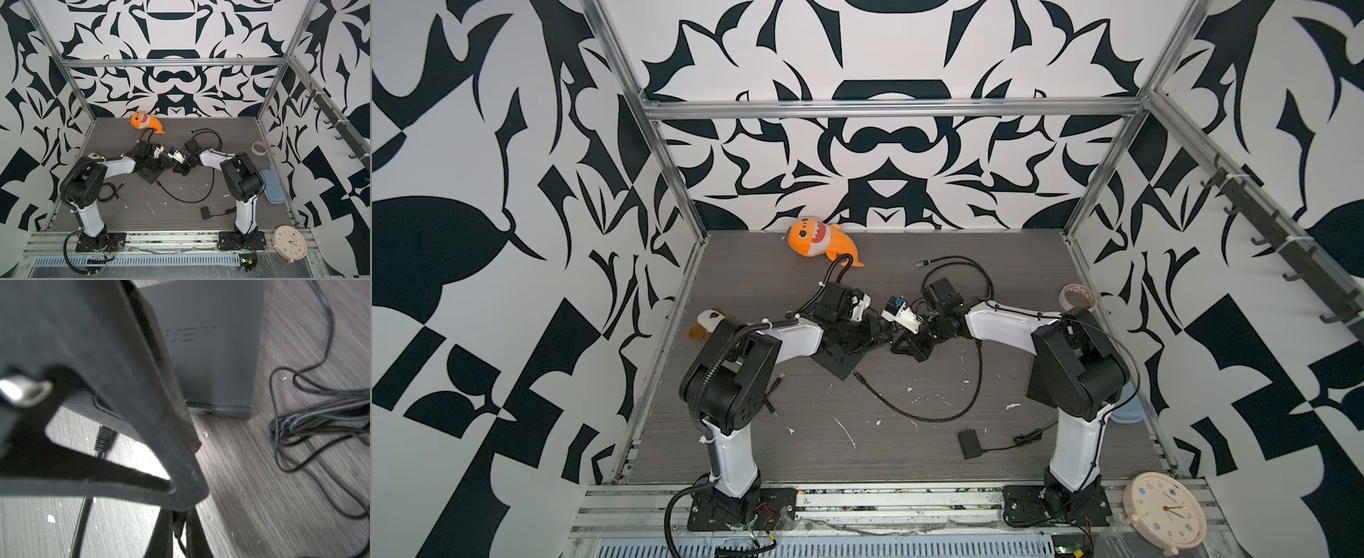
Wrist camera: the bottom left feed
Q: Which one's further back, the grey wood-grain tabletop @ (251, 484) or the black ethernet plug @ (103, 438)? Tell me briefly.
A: The black ethernet plug is further away.
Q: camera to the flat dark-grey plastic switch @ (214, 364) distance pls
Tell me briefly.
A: The flat dark-grey plastic switch @ (214, 364) sits about 0.108 metres away.
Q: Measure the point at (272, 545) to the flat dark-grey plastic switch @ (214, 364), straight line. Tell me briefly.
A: That's roughly 0.120 metres.
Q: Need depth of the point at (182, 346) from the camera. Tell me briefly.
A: The depth is 0.119 metres.
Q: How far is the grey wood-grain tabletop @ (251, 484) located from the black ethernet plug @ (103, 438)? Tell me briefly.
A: roughly 0.133 metres
